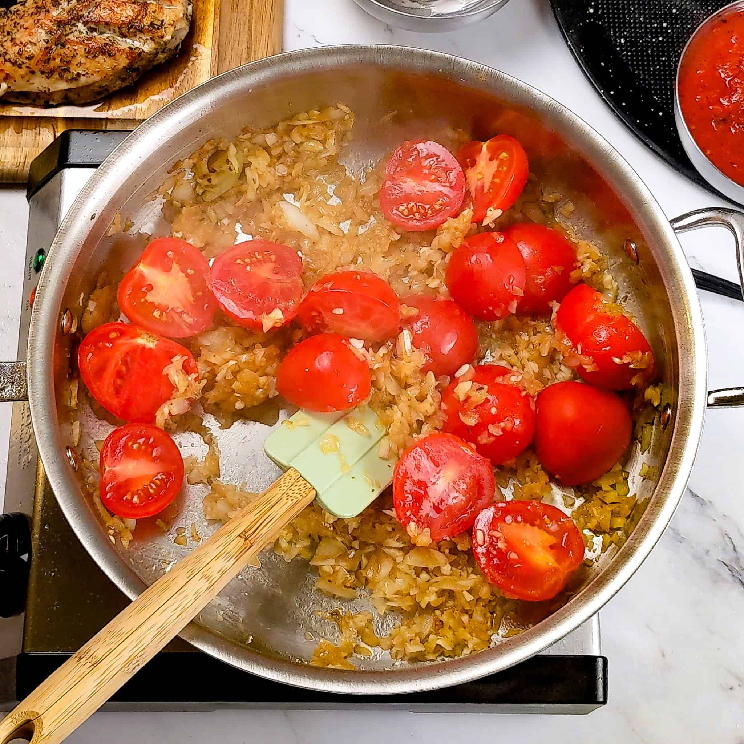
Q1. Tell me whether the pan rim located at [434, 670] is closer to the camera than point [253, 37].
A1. Yep.

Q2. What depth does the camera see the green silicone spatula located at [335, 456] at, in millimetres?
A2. 524 mm or so.

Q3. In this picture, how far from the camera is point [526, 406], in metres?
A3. The camera is 0.539 m from point [526, 406].

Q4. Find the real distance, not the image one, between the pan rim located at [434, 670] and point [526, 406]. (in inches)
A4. Around 5.3 in.

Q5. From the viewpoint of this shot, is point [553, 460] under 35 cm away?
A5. Nope.

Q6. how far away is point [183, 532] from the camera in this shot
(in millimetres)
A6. It's about 557 mm away.

